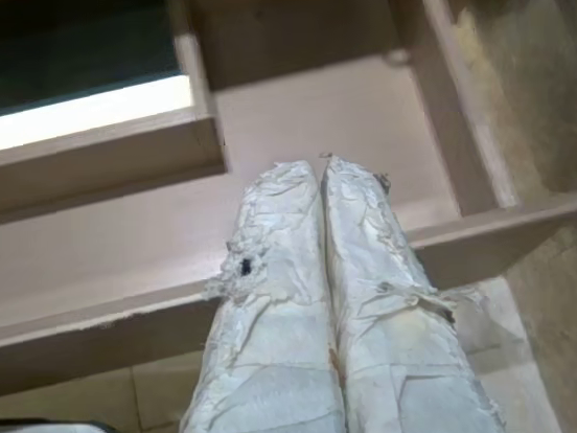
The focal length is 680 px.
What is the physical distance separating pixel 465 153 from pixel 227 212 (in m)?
0.27

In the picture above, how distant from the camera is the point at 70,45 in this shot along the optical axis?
877mm

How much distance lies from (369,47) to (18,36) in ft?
1.52

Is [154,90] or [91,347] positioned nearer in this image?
[91,347]

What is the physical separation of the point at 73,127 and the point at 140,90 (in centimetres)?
9.6

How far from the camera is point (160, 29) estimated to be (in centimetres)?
88.0

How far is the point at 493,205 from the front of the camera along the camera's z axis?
66.6cm

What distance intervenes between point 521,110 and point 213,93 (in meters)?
0.37

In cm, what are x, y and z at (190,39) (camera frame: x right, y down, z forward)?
(-10.2, -18.4, 69.8)

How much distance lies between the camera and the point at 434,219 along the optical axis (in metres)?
0.76

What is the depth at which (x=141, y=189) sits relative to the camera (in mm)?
778

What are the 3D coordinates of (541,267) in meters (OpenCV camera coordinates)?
(0.327, 0.066, 0.882)

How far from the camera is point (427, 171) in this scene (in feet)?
2.57

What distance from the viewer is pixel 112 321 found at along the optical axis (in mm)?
520

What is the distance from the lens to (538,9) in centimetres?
73.5

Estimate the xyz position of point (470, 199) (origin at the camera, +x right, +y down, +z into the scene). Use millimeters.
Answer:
(192, -18, 721)

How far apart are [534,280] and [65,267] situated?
60.7 centimetres

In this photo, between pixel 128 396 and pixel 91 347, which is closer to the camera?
pixel 91 347

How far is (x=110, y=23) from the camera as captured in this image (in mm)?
887

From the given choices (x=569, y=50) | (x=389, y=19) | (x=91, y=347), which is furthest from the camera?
(x=389, y=19)

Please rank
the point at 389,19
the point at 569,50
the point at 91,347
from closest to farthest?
the point at 91,347, the point at 569,50, the point at 389,19

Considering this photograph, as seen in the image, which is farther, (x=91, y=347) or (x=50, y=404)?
(x=50, y=404)

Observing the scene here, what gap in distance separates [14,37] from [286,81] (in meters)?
0.38
